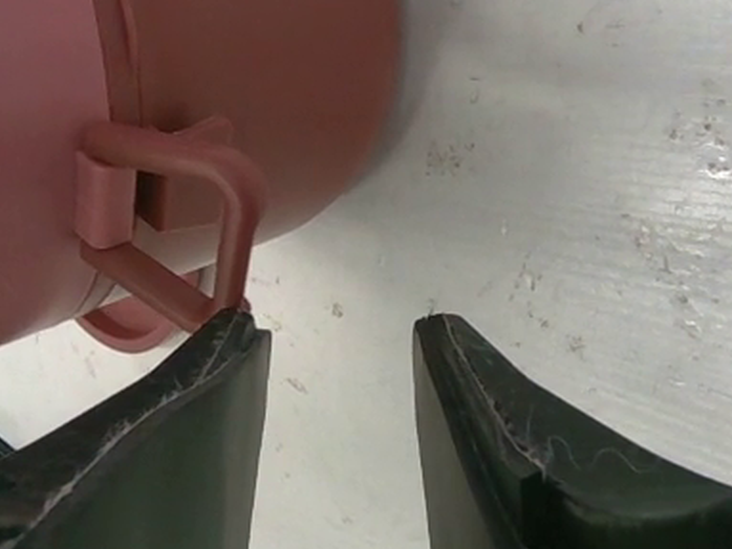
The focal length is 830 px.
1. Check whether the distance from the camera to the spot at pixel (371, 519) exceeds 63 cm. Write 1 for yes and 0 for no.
0
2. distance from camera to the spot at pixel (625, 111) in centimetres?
19.2 cm
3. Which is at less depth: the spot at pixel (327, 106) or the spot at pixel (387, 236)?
the spot at pixel (327, 106)
